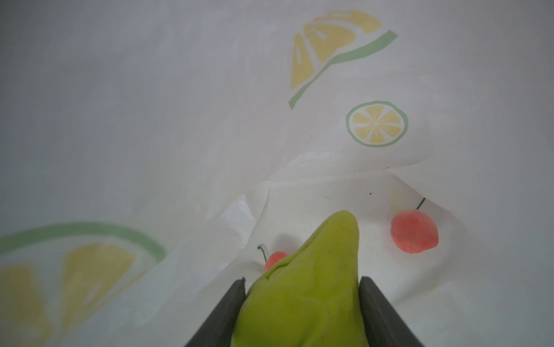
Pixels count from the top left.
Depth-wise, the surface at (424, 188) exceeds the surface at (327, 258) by 138 mm.
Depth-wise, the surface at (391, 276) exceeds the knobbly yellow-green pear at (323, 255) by 117 mm.
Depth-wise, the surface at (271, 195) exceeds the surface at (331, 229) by 172 mm.
